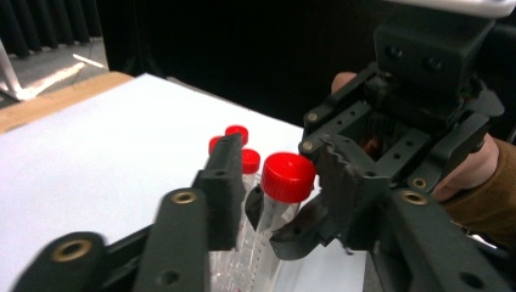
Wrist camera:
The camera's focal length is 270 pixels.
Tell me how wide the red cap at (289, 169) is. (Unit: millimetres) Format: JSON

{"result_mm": 20}

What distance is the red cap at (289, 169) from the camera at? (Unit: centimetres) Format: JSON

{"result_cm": 10.5}

